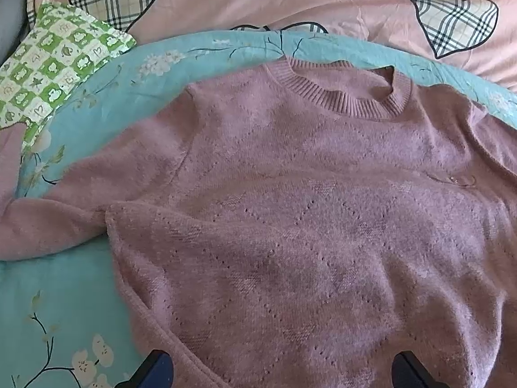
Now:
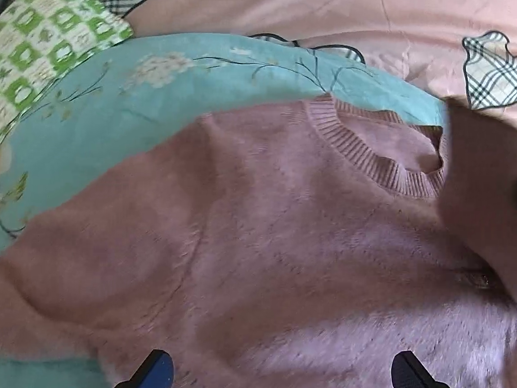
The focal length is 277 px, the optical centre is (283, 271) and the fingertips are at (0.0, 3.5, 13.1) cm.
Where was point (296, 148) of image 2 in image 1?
[259, 94]
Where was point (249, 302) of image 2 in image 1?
[218, 186]
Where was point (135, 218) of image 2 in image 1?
[142, 150]
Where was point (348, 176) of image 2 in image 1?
[301, 107]
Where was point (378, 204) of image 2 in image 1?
[325, 120]
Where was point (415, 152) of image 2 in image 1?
[367, 86]
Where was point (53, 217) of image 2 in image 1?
[86, 161]
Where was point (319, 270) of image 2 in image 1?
[275, 165]
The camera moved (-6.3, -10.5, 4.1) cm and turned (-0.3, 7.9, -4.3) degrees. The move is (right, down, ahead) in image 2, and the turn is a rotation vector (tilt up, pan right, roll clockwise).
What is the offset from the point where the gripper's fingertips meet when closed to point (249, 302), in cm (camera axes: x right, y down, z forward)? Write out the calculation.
Match in image 1: (218, 186)
Lens distortion: small
Without the rotation = (218, 186) rotated by (0.3, -7.9, 4.3) degrees = (183, 174)
Parallax in y = 174 − 302 = -128 px
Pixels from centre = 174 − 271 = -97 px
Depth = (focal length × move down − pixels from centre × move ahead) / parallax = (277 × (-10.5) − (-97) × 4.1) / (-128) = (-2908.5 − (-397.7)) / (-128) = -2510.8 / (-128) = 19.6 cm
Right of the camera = (x − centre x) × depth / focal length = (249 − 283) × 19.6 / 277 = -2.4 cm
Down from the camera = (y − centre y) × depth / focal length = (302 − 271) × 19.6 / 277 = 2.2 cm
Offset = (right, down, depth) − fingertips = (-2.4, 2.2, 19.6) − (0.0, 3.5, 13.1) = (-2.4, -1.3, 6.5) cm
Between the fingers? no
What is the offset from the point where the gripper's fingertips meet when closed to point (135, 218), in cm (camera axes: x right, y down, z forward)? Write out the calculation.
Match in image 1: (142, 150)
Lens distortion: too large to triangulate
Depth ≈ 19.4 cm
Right of the camera ≈ -11.7 cm
Down from the camera ≈ -4.2 cm
Offset = (right, down, depth) − fingertips = (-11.7, -4.2, 19.4) − (0.0, 3.5, 13.1) = (-11.7, -7.7, 6.3) cm
Between the fingers? no
